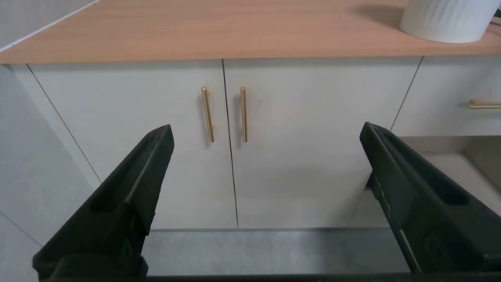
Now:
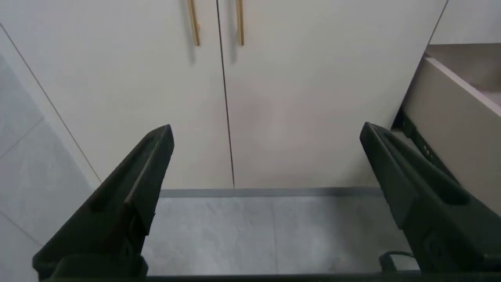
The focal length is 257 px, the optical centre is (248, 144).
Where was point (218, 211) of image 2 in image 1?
[223, 243]
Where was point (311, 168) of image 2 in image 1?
[302, 213]
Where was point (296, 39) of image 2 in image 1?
[287, 134]
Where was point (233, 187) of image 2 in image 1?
[237, 226]
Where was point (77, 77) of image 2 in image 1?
[116, 157]
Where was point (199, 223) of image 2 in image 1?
[207, 255]
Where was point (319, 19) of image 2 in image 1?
[305, 122]
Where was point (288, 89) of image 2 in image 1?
[281, 163]
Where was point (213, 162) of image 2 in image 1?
[220, 210]
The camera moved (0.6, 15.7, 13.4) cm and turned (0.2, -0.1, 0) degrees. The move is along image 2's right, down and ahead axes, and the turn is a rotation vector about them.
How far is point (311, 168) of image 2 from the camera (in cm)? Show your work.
Same point in image 1: (302, 213)
Lens distortion: small
With the camera's turn undone = (302, 213) rotated by (-0.2, 0.1, 0) degrees = (303, 214)
Shift in y = 214 − 168 = 46 px
Pixels from centre = 214 − 144 = 70 px
Depth = (focal length × move down − pixels from centre × move ahead) / shift = (257 × 15.7 − 70 × 13.4) / 46 = (4034.9 − 938) / 46 = 3096.9 / 46 = 67.3 cm
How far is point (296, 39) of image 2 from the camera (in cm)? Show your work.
Same point in image 1: (287, 134)
Lens distortion: small
With the camera's turn undone = (287, 134) rotated by (-0.2, 0.1, 0) degrees = (287, 135)
Shift in y = 135 − 39 = 96 px
Pixels from centre = 135 − 144 = -9 px
Depth = (focal length × move down − pixels from centre × move ahead) / shift = (257 × 15.7 − (-9) × 13.4) / 96 = (4034.9 − (-120.6)) / 96 = 4155.5 / 96 = 43.3 cm
